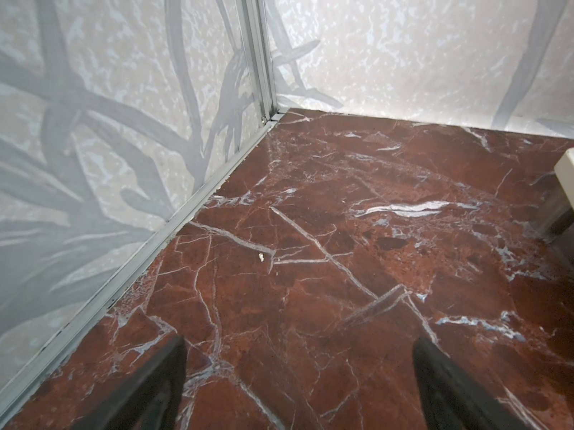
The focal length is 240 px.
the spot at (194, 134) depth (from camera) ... 36 cm
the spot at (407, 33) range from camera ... 33 cm
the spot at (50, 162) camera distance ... 23 cm
